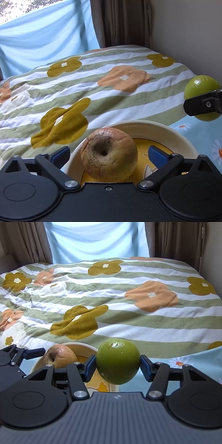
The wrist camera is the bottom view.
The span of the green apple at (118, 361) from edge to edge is 45mm.
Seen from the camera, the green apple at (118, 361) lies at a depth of 115mm.
